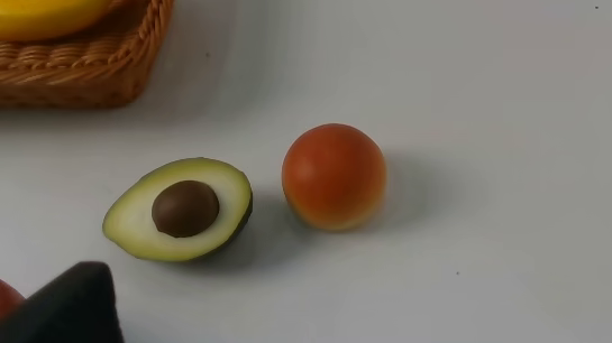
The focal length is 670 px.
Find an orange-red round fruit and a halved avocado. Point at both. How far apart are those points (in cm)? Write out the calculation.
Orange-red round fruit: at (332, 167), depth ≈ 39.8 cm
Halved avocado: at (183, 210), depth ≈ 39.4 cm
Gap in the image plane ≈ 9.0 cm
Depth gap = 39.8 − 39.4 = 0.4 cm
Straight-line distance = √(gap in the image plane² + depth gap²) = √(9.0² + 0.4²) = 9.0 cm
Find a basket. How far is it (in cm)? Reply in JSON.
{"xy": [96, 68], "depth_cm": 44.1}
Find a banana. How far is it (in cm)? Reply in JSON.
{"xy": [34, 16], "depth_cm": 49.9}
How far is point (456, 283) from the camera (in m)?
0.400
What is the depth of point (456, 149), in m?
0.465
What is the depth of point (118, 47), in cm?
52.4
